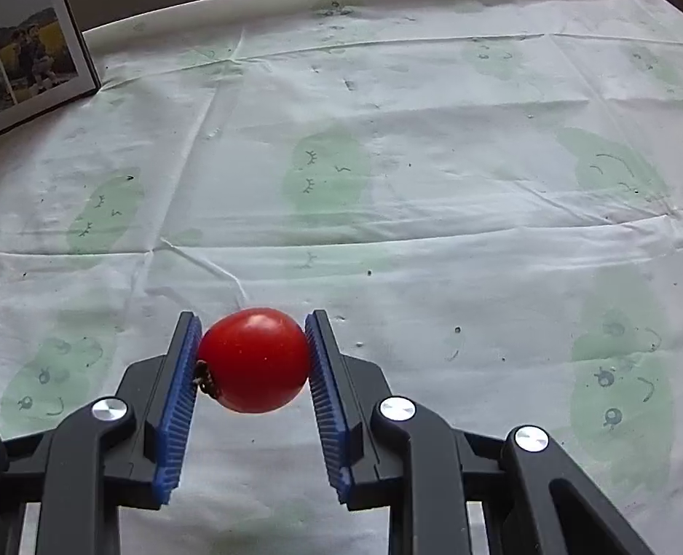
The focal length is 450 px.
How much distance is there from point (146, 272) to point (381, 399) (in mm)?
142

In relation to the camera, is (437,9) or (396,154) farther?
(437,9)

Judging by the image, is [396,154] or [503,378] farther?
[396,154]

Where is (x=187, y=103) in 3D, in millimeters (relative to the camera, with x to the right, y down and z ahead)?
(-103, -119, 275)

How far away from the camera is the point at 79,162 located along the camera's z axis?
251 millimetres

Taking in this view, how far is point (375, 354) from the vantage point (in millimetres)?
156

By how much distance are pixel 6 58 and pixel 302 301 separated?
13.76 inches

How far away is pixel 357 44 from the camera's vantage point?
0.30m

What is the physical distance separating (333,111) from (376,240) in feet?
0.33

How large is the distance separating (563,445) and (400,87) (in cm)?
21.6

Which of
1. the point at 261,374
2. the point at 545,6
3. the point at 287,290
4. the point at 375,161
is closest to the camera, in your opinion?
the point at 261,374

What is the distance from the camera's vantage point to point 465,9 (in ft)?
1.05

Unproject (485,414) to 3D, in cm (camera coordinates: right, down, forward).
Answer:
(4.8, 4.5, 13.8)

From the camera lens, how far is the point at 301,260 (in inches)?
7.26

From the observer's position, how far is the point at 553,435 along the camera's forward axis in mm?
129

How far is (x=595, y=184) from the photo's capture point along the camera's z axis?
190mm

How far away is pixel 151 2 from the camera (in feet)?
1.90

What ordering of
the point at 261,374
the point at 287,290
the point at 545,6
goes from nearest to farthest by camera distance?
the point at 261,374 < the point at 287,290 < the point at 545,6

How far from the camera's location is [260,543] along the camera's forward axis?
119 millimetres

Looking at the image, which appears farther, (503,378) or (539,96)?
(539,96)

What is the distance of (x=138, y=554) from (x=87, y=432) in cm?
8.4

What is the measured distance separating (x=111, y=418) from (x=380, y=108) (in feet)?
0.73

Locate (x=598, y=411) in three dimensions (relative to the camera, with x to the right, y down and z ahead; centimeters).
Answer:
(9.0, 4.8, 13.1)
